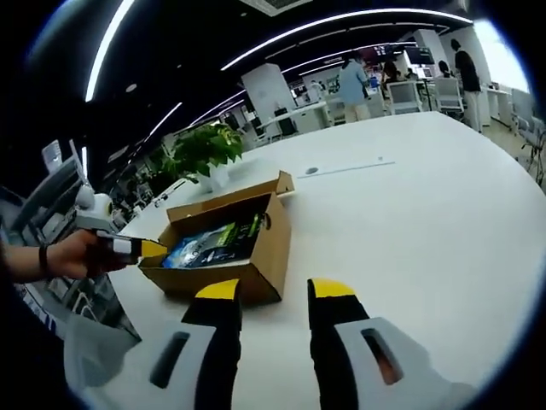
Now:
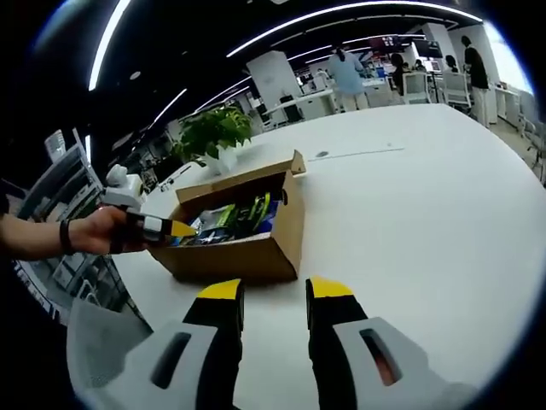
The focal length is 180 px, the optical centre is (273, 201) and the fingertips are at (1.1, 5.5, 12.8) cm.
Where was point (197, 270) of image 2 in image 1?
[186, 290]
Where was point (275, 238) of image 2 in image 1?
[255, 264]
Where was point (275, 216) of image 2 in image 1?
[256, 242]
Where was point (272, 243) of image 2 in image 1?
[253, 269]
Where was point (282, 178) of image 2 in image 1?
[267, 201]
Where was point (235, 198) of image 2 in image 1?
[229, 218]
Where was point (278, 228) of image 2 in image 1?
[258, 254]
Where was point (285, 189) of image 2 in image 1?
[268, 213]
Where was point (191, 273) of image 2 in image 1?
[182, 292]
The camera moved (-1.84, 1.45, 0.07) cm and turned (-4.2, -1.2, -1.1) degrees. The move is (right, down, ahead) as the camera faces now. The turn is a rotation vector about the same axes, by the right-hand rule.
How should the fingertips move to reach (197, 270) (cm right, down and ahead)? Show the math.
In image 1: (186, 290)
Lens distortion: too large to triangulate
Estimated depth ≈ 27.7 cm
Right of the camera ≈ -13.2 cm
Down from the camera ≈ 11.9 cm
Offset = (right, down, depth) - fingertips = (-13.2, 11.9, 27.7) - (1.1, 5.5, 12.8) = (-14.3, 6.4, 14.9) cm
Between the fingers? no
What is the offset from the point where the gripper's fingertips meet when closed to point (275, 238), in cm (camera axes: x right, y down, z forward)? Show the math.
In image 1: (255, 264)
Lens distortion: small
Without the rotation = (255, 264) rotated by (4.2, 1.2, 1.1) degrees = (258, 249)
Parallax in x = 258 - 275 = -17 px
Pixels from centre = 258 - 273 = -15 px
Depth = (focal length × move right - pixels from centre × move ahead) / parallax = (180 × (-1.84) - (-15) × 0.07) / (-17) = (-331.2 - (-1.05)) / (-17) = -330.15 / (-17) = 19.4 cm
Right of the camera = (x - centre x) × depth / focal length = (275 - 273) × 19.4 / 180 = 0.2 cm
Down from the camera = (y - centre y) × depth / focal length = (238 - 201) × 19.4 / 180 = 4.0 cm
Offset = (right, down, depth) - fingertips = (0.2, 4.0, 19.4) - (1.1, 5.5, 12.8) = (-0.9, -1.5, 6.6) cm
Between the fingers? no
